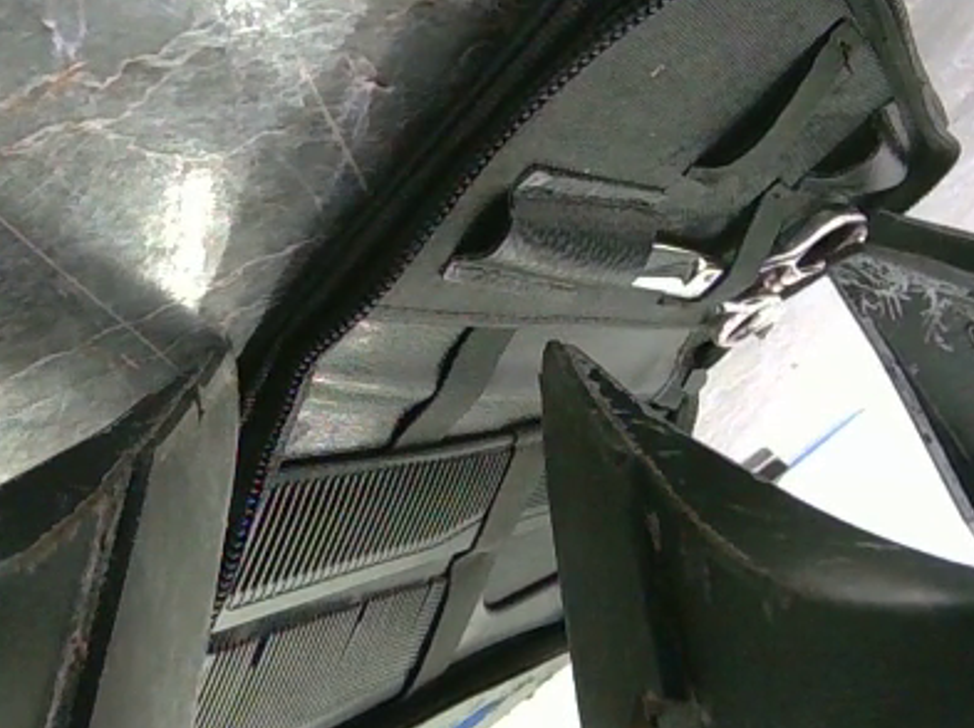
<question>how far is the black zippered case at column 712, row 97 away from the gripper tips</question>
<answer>Close to 79 mm.</answer>
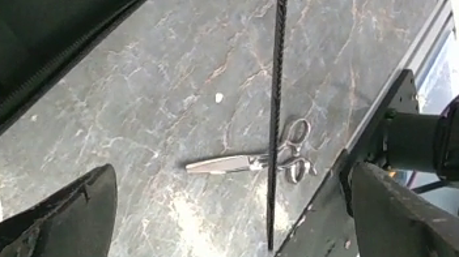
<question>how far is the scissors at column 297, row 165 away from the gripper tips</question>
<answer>Close to 291 mm.</answer>
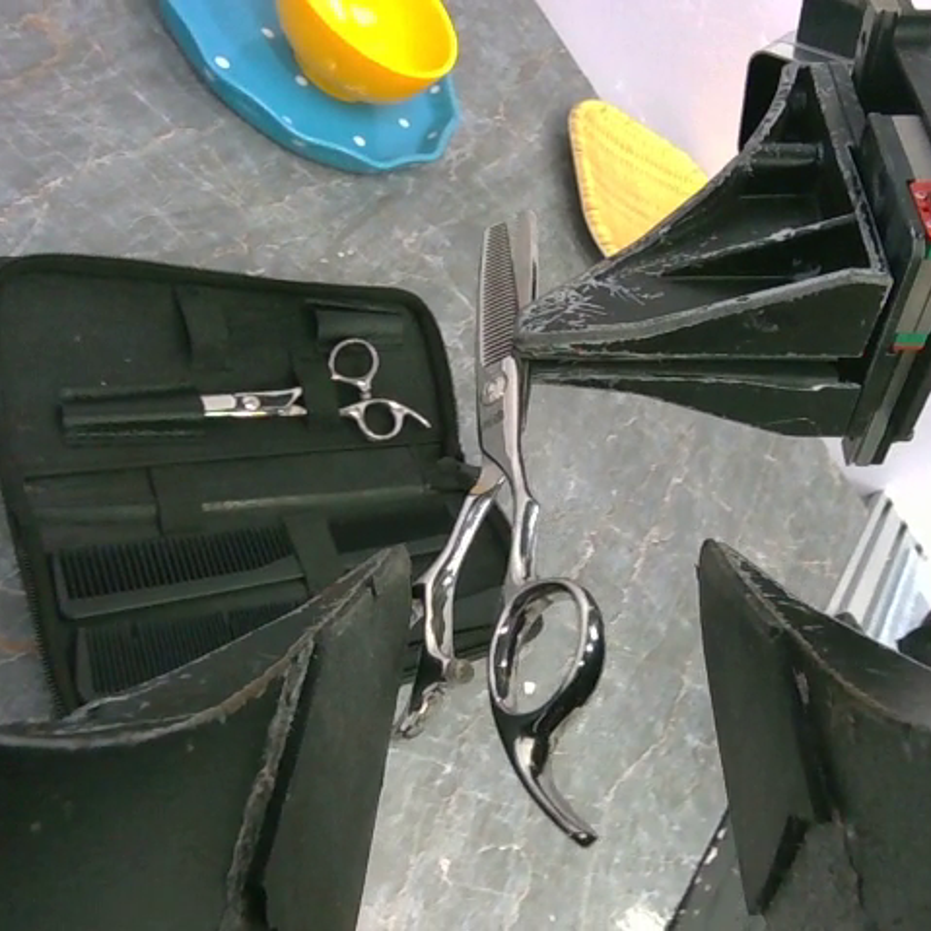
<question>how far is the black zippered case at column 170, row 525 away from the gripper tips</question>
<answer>Close to 228 mm.</answer>
